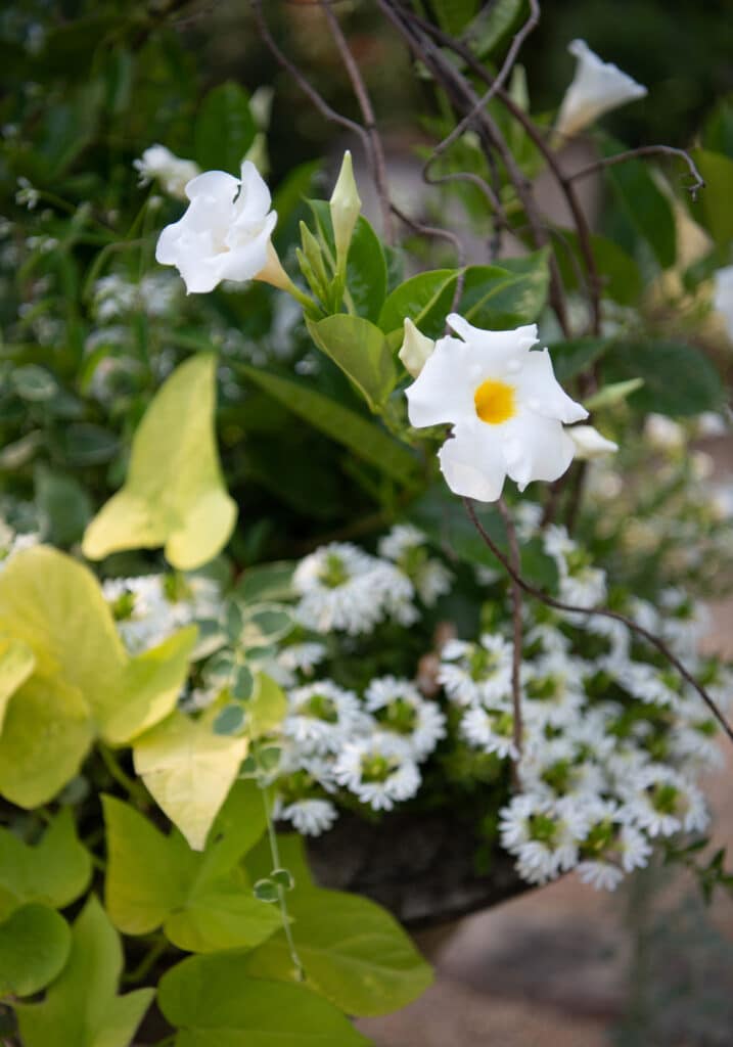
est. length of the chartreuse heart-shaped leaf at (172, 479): 90mm.
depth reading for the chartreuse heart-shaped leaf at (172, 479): 697mm.
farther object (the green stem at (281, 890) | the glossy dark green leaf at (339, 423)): The glossy dark green leaf.
